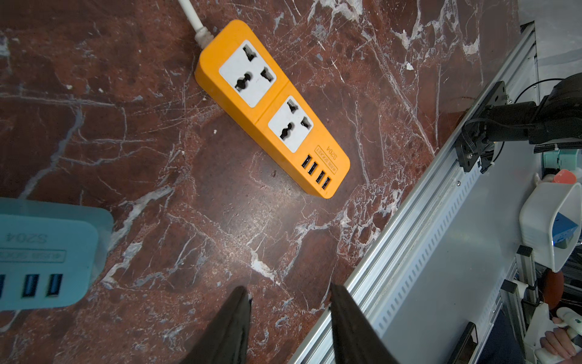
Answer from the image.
1. Depth reading at the yellow adapter at 239,73?
[1] 9.4 inches
[2] 3.8 inches
[3] 6.0 inches
[4] 14.9 inches
[3] 6.0 inches
2. What size is the yellow adapter at 239,73 along its longest edge?
[1] 6.2 inches
[2] 3.0 inches
[3] 13.0 inches
[1] 6.2 inches
3. the yellow adapter at 239,73 how wide
[1] 3.6 inches
[2] 2.1 inches
[2] 2.1 inches
